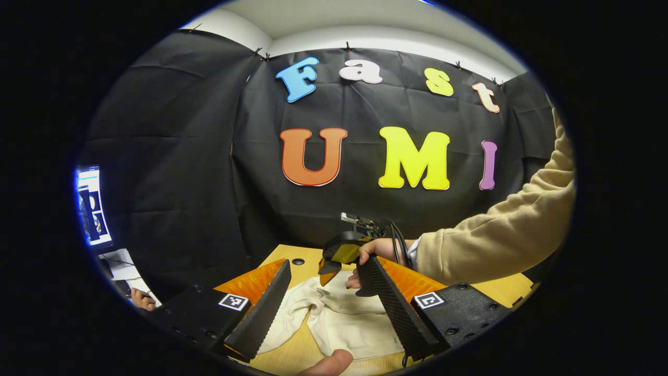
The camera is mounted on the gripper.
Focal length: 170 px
Compared to pixel (226,285), how much farther from the lens is pixel (453,155) (m)?
Answer: 0.538m
Compared to the black cloth wall at (198,156), how much farther from the lens is pixel (240,98) (m)?
Answer: 0.142m
How much distance separates the camera from pixel (358,181) (m)?
Answer: 0.683m
Less than 1m from the camera: is that where pixel (222,219) is?
Answer: yep
Estimate the true distance between pixel (240,98) and the black cloth wall at (198,156). I need it in m.
Answer: 0.439m
How much distance separates the camera from pixel (432,128) (m)?
Answer: 0.623m
How far is pixel (400,148) from where the picture was taken (m)?
Answer: 0.644m
Next, the distance between pixel (358,181) and pixel (400,148). I need it in m.
Answer: 0.242m
